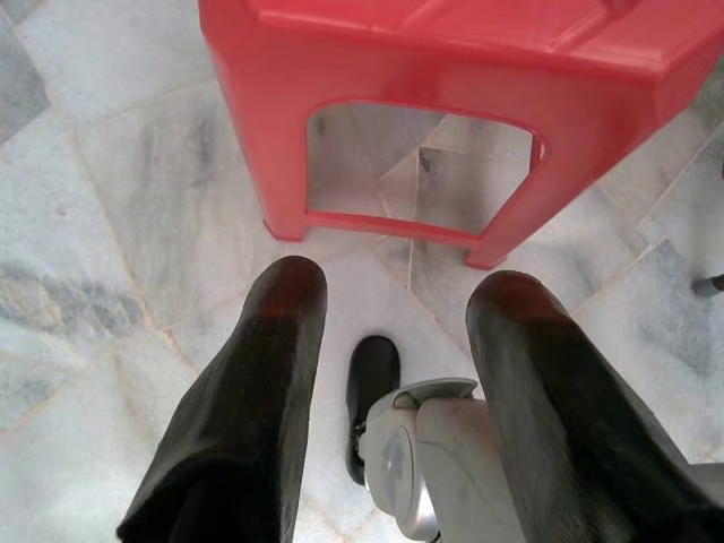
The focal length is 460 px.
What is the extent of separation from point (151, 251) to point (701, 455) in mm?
829

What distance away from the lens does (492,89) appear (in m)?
0.24

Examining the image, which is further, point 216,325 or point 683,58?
point 216,325

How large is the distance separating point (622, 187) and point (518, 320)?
28.07 inches

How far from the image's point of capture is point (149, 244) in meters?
0.65

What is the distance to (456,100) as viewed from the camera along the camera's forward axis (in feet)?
0.80

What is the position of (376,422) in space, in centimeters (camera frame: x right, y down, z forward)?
(1.3, 12.8, 39.7)

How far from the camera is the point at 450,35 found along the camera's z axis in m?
0.22

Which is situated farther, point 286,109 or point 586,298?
point 586,298

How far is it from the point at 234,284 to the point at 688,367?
26.02 inches

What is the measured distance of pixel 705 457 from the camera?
65.0 cm

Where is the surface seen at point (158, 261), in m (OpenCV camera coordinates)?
(-0.283, -0.015, 0.648)

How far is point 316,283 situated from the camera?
0.397 feet

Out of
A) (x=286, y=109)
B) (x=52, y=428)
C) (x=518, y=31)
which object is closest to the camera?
(x=518, y=31)

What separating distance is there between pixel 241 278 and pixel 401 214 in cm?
24.3

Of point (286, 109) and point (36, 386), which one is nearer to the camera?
point (286, 109)

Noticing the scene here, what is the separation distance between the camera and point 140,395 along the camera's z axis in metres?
0.63

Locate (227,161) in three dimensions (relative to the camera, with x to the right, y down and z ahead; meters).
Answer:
(-0.191, -0.160, 0.661)

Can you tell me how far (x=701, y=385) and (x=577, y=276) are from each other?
0.774ft

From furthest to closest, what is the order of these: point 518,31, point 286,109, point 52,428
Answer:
point 52,428
point 286,109
point 518,31

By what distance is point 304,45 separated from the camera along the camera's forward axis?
0.727 feet

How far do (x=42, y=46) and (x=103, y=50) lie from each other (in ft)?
0.29

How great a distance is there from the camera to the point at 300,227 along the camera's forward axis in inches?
22.57
